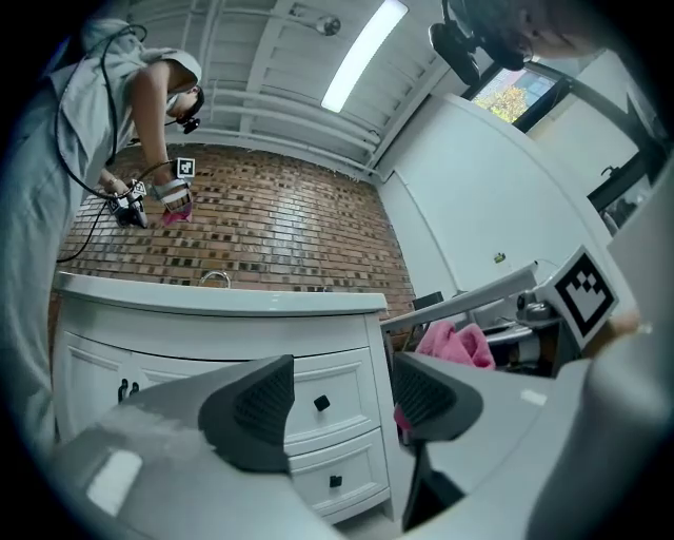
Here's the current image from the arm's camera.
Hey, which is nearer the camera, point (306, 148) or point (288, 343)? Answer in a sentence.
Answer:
Point (288, 343) is closest.
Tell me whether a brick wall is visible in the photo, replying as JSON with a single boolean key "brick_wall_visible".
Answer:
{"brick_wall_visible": true}
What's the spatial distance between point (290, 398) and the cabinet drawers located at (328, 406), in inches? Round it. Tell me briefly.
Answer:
Around 11 in.
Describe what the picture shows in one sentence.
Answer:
A fisheye view past dark gripper jaws shows a white vanity cabinet with drawers in front of a brick wall, with a person on the left holding a device and part of another person's face at the upper right.
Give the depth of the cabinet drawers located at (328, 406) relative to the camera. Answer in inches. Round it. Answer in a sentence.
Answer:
The cabinet drawers located at (328, 406) sit about 11 in away.
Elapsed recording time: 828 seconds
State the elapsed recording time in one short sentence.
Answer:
The elapsed recording time is 828 seconds.
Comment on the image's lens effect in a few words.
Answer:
Strong fisheye distortion with dark corners.
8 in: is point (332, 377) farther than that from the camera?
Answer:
Yep.
